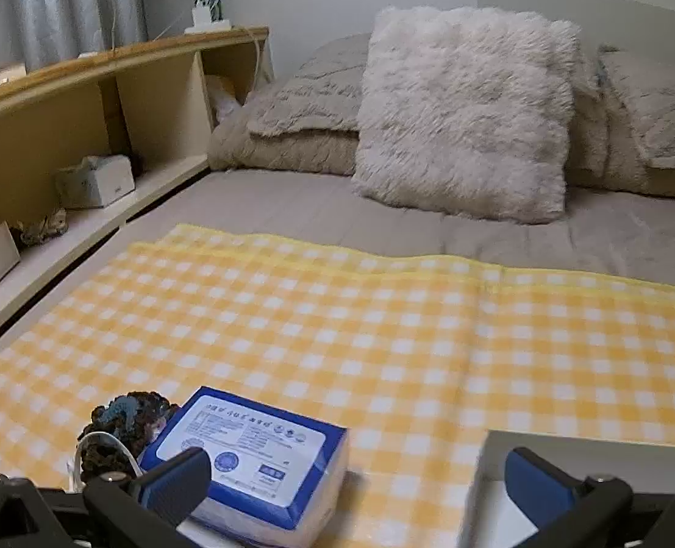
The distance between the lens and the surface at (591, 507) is 6.6 cm.
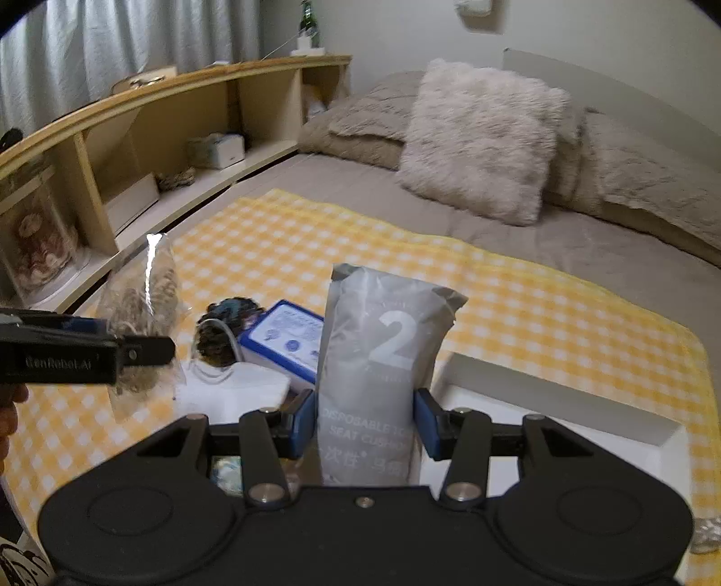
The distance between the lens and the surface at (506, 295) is 48.6 cm.
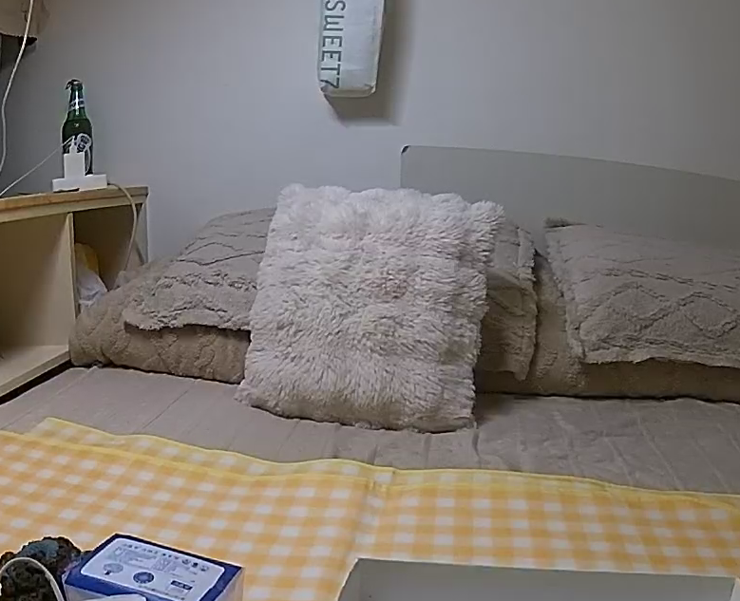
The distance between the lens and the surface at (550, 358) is 112.9 cm.
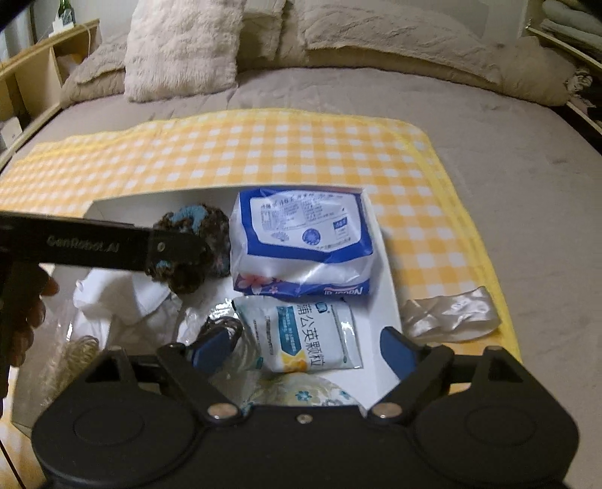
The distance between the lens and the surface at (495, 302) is 24.2 cm.
